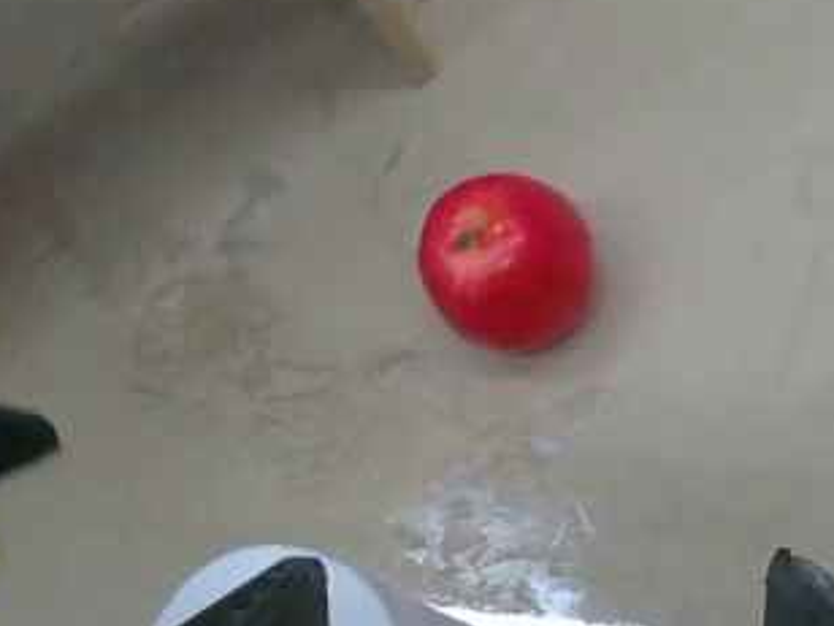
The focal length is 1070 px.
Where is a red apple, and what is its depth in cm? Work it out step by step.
Position in the image: (505, 253)
Endpoints: (505, 174), (505, 348)
Apparent span = 348 - 174 = 174 px
Physical span: about 7.4 cm
Depth = focal length * physical span / apparent span = 1070 * 7.4 / 174 = 45.5 cm
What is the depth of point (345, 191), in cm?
57.6
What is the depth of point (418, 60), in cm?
57.1
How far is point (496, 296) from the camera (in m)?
0.45
